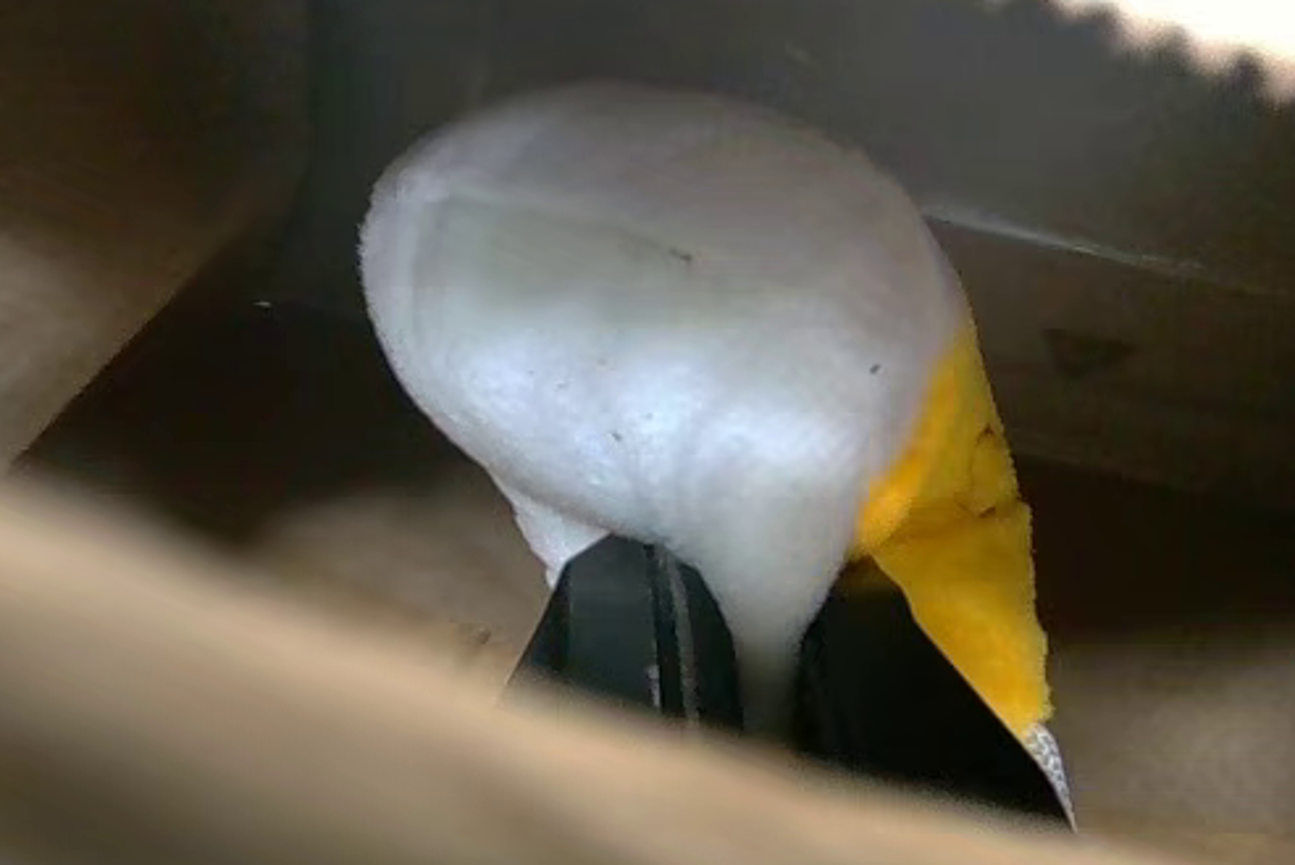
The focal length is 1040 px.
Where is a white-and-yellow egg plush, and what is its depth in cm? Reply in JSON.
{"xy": [689, 324], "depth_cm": 7.1}
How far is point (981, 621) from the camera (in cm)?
9.4
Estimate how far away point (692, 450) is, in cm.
7.1
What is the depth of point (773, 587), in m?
0.073
